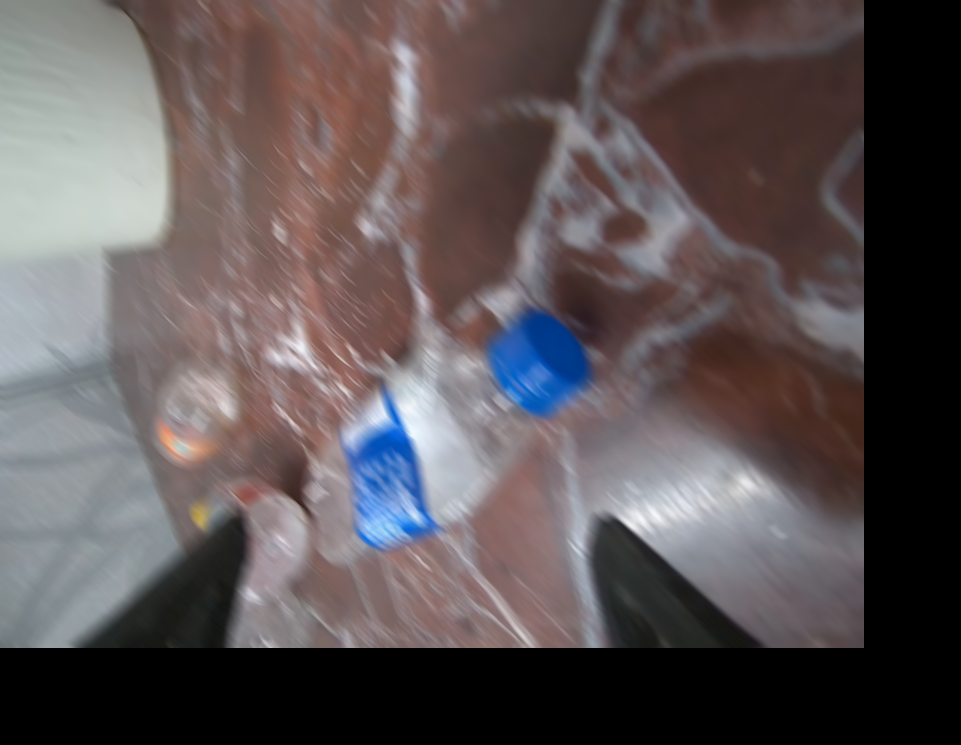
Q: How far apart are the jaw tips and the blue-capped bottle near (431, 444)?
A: 2.4 inches
